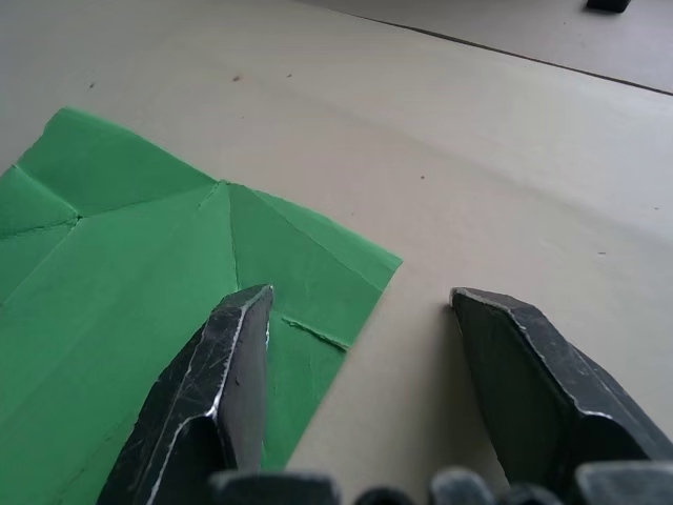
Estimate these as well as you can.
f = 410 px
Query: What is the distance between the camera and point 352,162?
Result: ~13.6 cm
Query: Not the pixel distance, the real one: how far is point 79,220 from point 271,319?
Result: ~8.5 cm
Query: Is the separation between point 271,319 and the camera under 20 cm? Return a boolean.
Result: True
